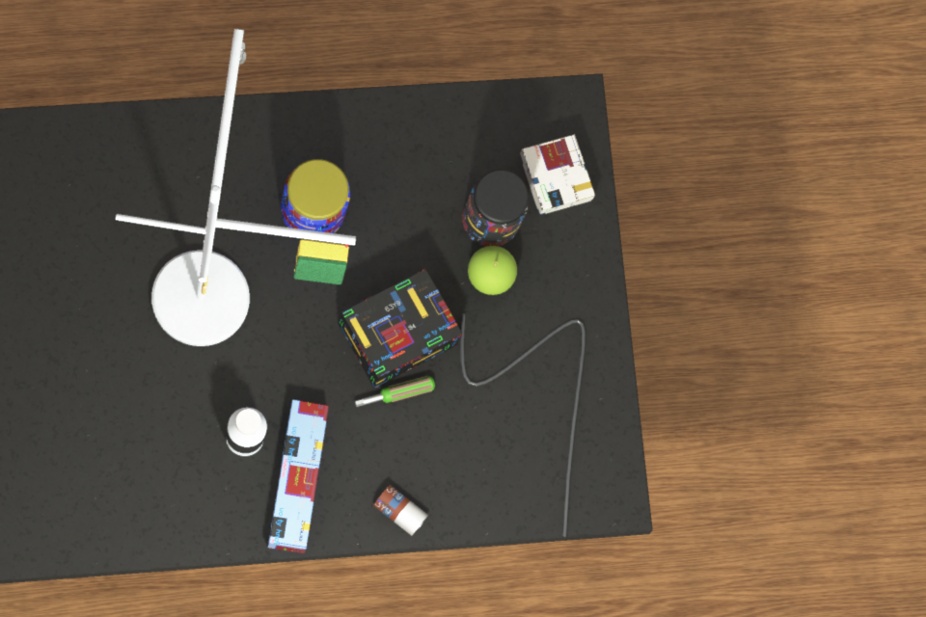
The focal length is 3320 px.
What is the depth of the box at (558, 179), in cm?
436.1
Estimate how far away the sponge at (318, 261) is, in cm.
385.1
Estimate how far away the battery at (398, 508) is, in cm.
411.7
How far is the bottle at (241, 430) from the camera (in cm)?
412.8
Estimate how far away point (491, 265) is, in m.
4.166
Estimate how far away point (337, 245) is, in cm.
384.5
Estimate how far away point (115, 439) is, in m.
4.119
